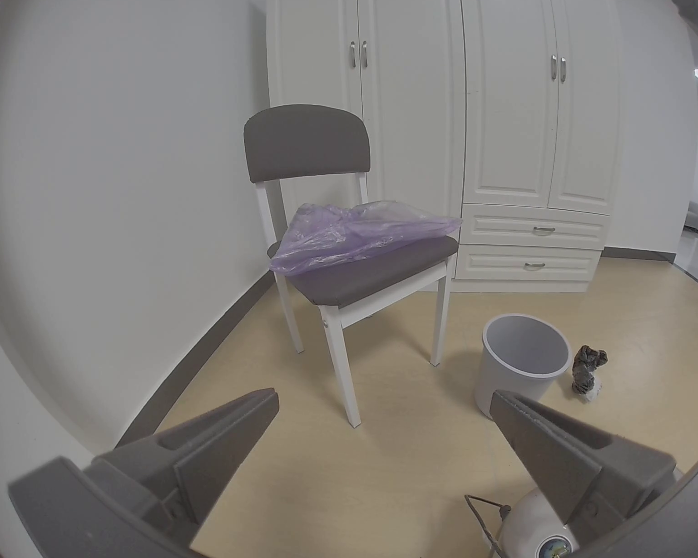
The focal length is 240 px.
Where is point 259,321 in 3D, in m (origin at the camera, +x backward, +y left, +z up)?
(-1.072, 0.418, -0.195)

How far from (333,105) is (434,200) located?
0.567 m

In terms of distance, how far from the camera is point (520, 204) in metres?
0.810

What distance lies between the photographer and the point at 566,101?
21.38 inches

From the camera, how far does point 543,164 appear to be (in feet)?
2.308

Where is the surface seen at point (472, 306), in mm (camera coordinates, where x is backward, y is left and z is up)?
(-978, -563, -127)

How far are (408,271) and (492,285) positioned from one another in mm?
830

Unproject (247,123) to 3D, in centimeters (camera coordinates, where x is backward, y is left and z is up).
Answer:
(-52.3, 27.1, 39.5)

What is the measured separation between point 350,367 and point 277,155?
687 mm

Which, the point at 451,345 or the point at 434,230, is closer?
the point at 434,230

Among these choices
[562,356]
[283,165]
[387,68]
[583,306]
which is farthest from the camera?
[583,306]

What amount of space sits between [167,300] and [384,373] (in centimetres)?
77.9

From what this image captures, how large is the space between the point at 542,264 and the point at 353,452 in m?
1.117

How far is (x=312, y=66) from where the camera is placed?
742 mm

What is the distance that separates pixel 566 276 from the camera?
0.887m

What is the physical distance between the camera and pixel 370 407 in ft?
2.077

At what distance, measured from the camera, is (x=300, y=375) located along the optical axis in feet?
2.521

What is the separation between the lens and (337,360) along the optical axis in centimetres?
45.7

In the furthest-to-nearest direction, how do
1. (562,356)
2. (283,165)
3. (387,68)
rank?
(387,68), (283,165), (562,356)

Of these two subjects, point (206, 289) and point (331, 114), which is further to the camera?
point (206, 289)

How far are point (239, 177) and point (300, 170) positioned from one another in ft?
2.041

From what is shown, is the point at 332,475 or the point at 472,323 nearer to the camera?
the point at 332,475

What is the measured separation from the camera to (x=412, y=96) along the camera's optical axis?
0.725m
